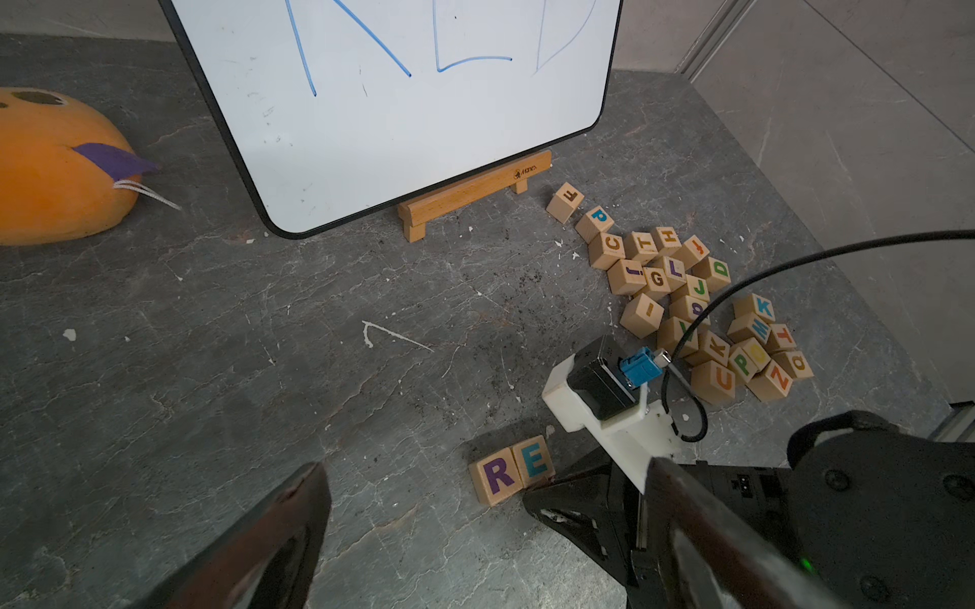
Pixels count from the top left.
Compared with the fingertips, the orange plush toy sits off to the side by 27.2 centimeters to the left.
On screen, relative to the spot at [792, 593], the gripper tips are higher.
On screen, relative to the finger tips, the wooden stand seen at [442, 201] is higher.
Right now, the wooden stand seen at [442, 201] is 26.7 centimeters from the gripper tips.
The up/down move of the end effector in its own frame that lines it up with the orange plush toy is 5.5 centimeters up.
